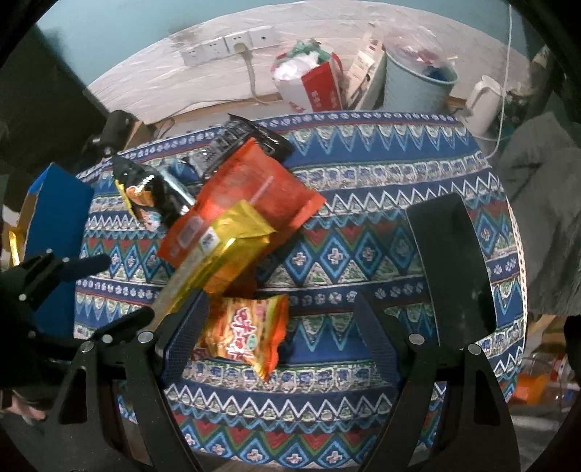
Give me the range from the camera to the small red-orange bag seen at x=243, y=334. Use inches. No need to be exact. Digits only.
6
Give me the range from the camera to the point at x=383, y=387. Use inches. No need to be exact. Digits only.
6
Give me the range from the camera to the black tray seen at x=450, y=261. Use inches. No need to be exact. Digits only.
7
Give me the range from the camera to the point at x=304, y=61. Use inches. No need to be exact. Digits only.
19
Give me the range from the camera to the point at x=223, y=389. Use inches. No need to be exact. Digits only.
7
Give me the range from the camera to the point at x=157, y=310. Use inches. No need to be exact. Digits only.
7
